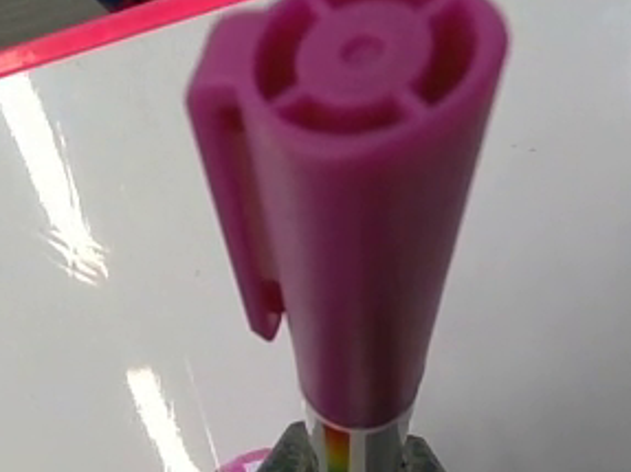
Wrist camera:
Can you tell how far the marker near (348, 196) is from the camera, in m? about 0.046 metres
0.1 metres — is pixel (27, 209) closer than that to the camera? no
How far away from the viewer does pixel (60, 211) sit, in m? about 0.203 metres
